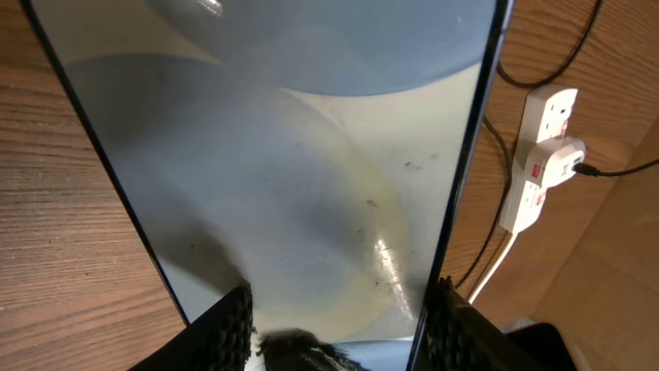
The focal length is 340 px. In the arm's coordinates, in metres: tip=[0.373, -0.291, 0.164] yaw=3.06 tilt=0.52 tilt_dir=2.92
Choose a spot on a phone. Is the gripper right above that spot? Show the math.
Phone: at (280, 113)
Going straight down, the gripper lands at: (326, 304)
Error right in the image ≈ -0.009 m
Error up in the image ≈ 0.056 m
Image right, in the arm's axes = (cos(yaw), sin(yaw)) = (cos(3.06), sin(3.06)) = (-0.997, 0.082)
Image up, in the arm's axes = (-sin(yaw), cos(yaw)) = (-0.082, -0.997)
Move = error right * image right + error up * image up = -0.009 * (-0.997, 0.082) + 0.056 * (-0.082, -0.997) = (0.004, -0.057) m
New position = tip + move = (0.373, -0.291) + (0.004, -0.057) = (0.377, -0.348) m
Length of the move = sqrt(0.004^2 + (-0.057)^2) = 0.057 m
Lined up (within 0.02 m)? 0.057 >= 0.02, so no
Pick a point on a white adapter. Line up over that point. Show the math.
White adapter: at (550, 99)
Going straight down, the gripper lands at: (326, 304)
Error right in the image ≈ 0.358 m
Error up in the image ≈ -0.020 m (measured in the arm's xy plane; from this camera angle, the point appears above the landing spot)
Image right, in the arm's axes = (cos(yaw), sin(yaw)) = (cos(3.06), sin(3.06)) = (-0.997, 0.082)
Image up, in the arm's axes = (-sin(yaw), cos(yaw)) = (-0.082, -0.997)
Move = error right * image right + error up * image up = 0.358 * (-0.997, 0.082) + (-0.020) * (-0.082, -0.997) = (-0.355, 0.049) m
New position = tip + move = (0.373, -0.291) + (-0.355, 0.049) = (0.018, -0.242) m
Length of the move = sqrt((-0.355)^2 + 0.049^2) = 0.358 m
Already lined up (within 0.02 m)? 0.358 >= 0.02, so no
